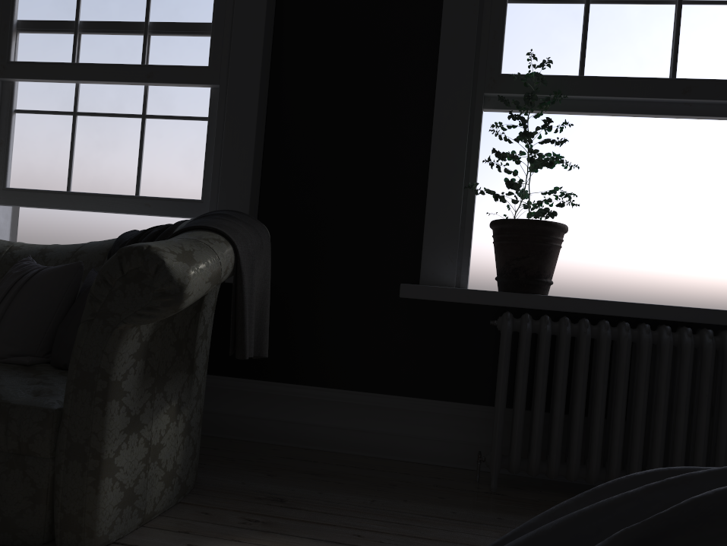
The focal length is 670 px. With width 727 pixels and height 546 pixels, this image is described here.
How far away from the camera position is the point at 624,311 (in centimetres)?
305

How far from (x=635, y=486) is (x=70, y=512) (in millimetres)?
1692

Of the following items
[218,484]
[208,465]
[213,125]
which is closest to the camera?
[218,484]

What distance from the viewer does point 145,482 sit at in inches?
88.3

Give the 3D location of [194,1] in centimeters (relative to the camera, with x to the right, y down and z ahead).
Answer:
(-92, -148, 375)

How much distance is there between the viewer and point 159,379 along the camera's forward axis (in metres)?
2.28

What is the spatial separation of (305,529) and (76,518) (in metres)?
0.76

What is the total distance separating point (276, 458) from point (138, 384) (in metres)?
1.30

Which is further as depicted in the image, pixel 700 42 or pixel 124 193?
pixel 124 193

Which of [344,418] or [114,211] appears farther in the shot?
[114,211]

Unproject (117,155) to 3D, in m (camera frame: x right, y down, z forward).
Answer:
(-1.39, -0.66, 3.85)

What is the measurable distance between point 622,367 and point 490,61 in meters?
1.63

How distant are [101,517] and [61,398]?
0.40m

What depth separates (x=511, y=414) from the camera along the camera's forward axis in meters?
3.40

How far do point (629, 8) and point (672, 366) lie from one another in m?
1.74

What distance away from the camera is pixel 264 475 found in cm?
299

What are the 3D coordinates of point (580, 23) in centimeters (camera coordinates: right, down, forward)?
(107, -123, 335)

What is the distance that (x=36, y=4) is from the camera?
3.93m

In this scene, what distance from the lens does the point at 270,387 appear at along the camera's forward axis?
364cm

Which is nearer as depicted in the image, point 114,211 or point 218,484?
point 218,484

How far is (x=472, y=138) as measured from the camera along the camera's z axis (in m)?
3.40

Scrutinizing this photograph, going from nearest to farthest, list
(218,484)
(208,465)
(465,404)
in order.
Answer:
(218,484) → (208,465) → (465,404)

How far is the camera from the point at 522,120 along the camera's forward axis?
3149 mm
